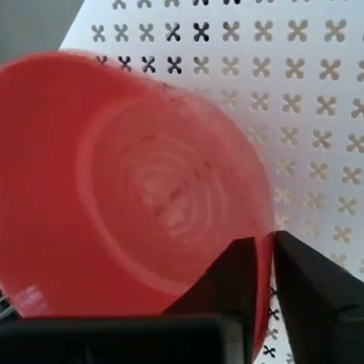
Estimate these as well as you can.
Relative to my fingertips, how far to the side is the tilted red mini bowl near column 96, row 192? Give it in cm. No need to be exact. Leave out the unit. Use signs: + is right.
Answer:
-7
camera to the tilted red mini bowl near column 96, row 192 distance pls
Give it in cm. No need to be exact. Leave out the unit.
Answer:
15
